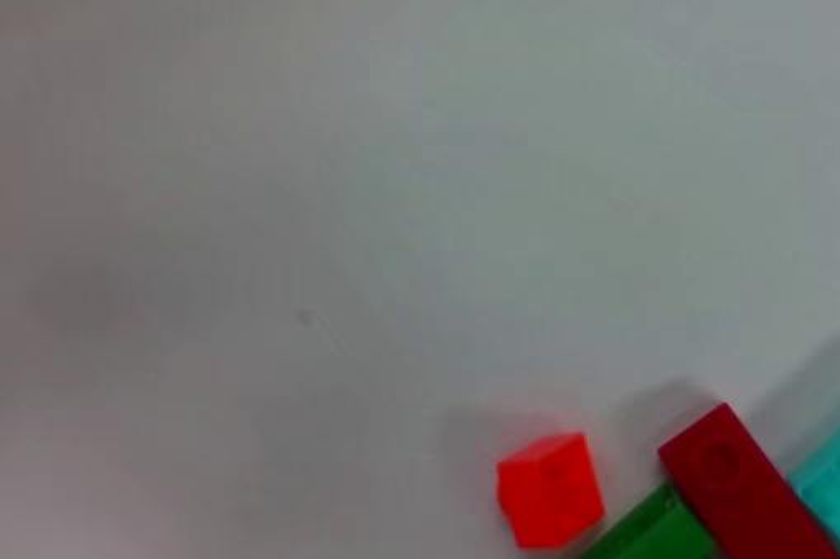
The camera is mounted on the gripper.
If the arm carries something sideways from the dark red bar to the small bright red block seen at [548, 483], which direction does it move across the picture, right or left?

left

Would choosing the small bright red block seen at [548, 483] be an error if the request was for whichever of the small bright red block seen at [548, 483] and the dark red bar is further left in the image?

no

